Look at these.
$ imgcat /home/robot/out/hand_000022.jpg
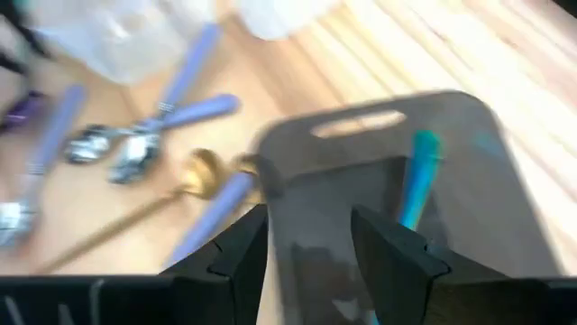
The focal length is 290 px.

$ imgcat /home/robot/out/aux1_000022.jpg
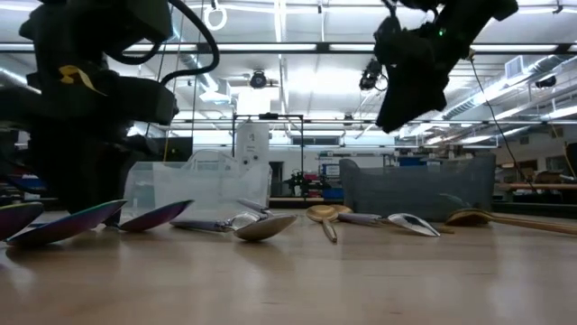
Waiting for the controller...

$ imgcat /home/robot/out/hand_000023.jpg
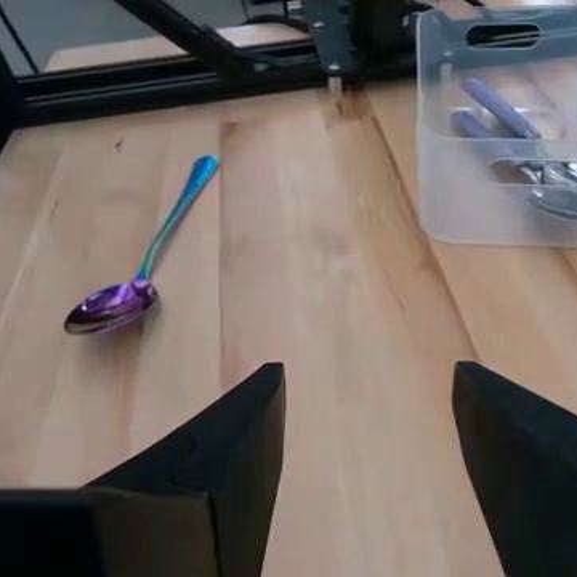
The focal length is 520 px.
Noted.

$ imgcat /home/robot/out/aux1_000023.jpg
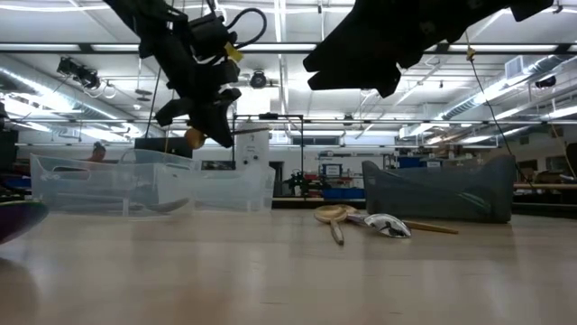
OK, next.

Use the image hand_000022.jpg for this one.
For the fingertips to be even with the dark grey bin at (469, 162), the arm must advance 13.3cm.
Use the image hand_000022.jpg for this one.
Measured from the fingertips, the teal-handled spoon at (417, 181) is 15.7cm away.
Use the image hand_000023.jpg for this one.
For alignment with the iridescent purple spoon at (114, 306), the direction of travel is left.
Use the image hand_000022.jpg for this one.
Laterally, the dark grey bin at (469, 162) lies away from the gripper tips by 14.4cm to the right.
